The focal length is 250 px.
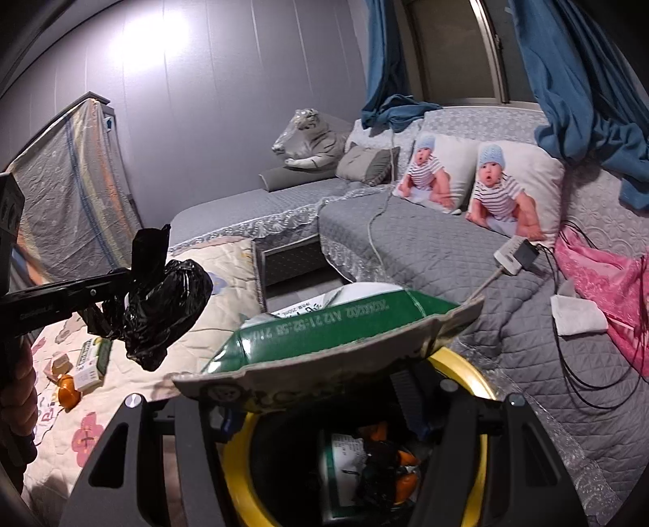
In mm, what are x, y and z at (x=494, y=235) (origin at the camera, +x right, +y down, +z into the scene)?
(586, -142, 709)

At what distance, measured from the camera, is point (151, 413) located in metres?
0.062

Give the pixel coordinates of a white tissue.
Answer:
[576, 316]

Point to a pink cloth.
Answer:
(609, 279)

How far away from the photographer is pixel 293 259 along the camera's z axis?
4.301 ft

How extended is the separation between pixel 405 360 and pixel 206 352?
281 mm

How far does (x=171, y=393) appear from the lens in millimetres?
216

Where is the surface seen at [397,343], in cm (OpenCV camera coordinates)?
(2.0, 1.9, 6.5)

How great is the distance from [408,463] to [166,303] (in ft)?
1.223

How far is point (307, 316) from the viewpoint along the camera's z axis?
0.070 metres

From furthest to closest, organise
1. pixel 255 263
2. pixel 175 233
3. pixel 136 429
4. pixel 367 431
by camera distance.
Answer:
1. pixel 175 233
2. pixel 255 263
3. pixel 367 431
4. pixel 136 429

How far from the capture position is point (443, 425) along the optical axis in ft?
0.198

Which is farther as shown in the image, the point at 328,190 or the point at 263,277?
the point at 328,190

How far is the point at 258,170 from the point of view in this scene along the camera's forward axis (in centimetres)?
191.7

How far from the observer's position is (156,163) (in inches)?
60.43

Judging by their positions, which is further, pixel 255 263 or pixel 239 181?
pixel 239 181

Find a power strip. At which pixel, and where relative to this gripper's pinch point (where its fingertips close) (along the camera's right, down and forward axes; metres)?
(512, 247), offset (0.513, -0.115, 0.410)

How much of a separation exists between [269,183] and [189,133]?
33.20 inches

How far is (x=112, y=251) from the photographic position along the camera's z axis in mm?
1229

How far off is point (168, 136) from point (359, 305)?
2.208m
